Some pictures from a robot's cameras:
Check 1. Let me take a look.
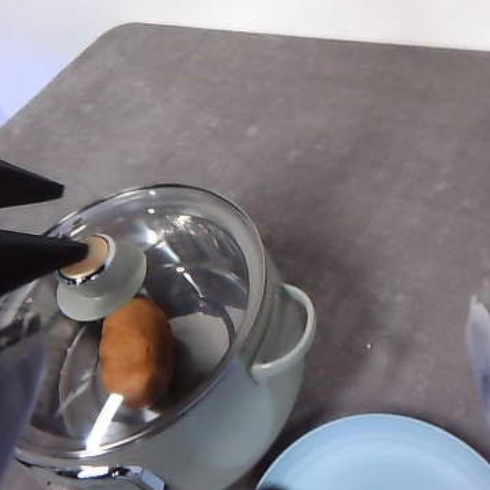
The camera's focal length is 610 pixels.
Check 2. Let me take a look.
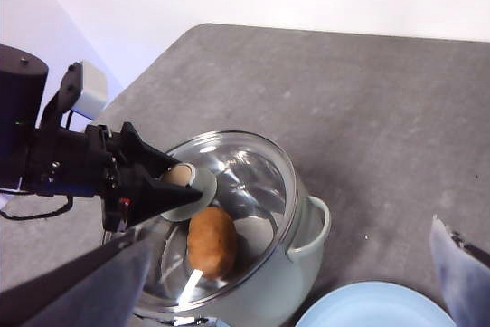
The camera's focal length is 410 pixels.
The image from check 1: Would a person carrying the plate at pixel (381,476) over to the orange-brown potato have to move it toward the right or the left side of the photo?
Left.

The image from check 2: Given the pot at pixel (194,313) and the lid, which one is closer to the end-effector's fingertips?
The pot.

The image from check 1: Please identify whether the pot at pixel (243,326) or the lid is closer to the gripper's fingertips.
The pot.

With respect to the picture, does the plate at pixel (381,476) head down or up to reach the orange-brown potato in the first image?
Up.

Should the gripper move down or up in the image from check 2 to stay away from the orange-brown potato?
Up.

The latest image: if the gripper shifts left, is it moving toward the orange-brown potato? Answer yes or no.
Yes.

